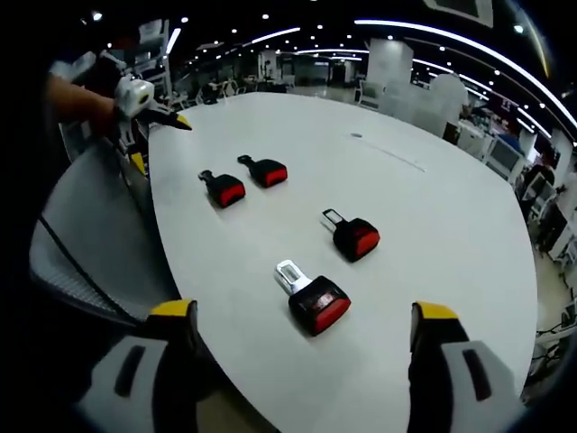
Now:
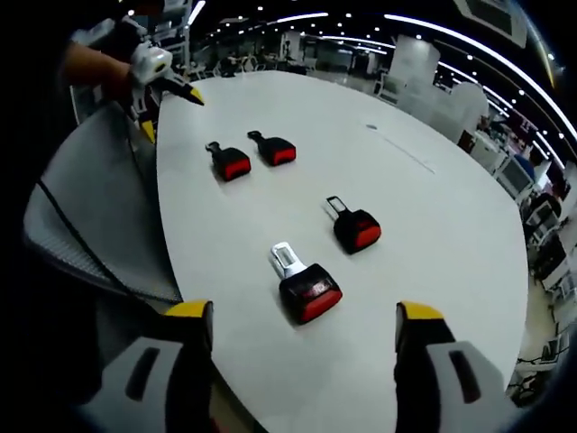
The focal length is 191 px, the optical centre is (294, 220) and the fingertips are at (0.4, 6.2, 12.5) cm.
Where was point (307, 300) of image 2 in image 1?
[317, 311]
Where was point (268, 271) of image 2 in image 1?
[275, 290]
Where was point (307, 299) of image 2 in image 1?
[317, 310]
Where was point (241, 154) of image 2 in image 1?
[234, 180]
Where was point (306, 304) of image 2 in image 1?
[317, 315]
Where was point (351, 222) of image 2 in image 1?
[349, 231]
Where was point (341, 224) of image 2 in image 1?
[339, 234]
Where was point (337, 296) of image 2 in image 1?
[346, 304]
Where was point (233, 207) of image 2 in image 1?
[233, 233]
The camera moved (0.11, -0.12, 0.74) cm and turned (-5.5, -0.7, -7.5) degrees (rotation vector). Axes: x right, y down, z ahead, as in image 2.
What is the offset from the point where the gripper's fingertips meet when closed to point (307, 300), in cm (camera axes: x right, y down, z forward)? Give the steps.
Same point in image 1: (317, 311)
Lens distortion: small
With the camera's turn undone = (317, 311) rotated by (5.5, 0.7, 7.5) degrees = (308, 292)
Parallax in y = 292 - 300 = -8 px, too small to triangulate
Depth ≈ 16.2 cm
Right of the camera ≈ 1.2 cm
Down from the camera ≈ 7.2 cm
Offset = (right, down, depth) - fingertips = (1.2, 7.2, 16.2) - (0.4, 6.2, 12.5) = (0.8, 1.0, 3.7) cm
Would closing now pinch that exact spot? no
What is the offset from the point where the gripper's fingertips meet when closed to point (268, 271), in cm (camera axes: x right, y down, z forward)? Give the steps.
Same point in image 1: (275, 290)
Lens distortion: small
With the camera's turn undone = (275, 290) rotated by (5.5, 0.7, 7.5) degrees = (270, 267)
Parallax in y = 267 - 271 = -4 px, too small to triangulate
Depth ≈ 20.6 cm
Right of the camera ≈ -2.9 cm
Down from the camera ≈ 5.7 cm
Offset = (right, down, depth) - fingertips = (-2.9, 5.7, 20.6) - (0.4, 6.2, 12.5) = (-3.3, -0.5, 8.1) cm
Would closing now pinch that exact spot? no
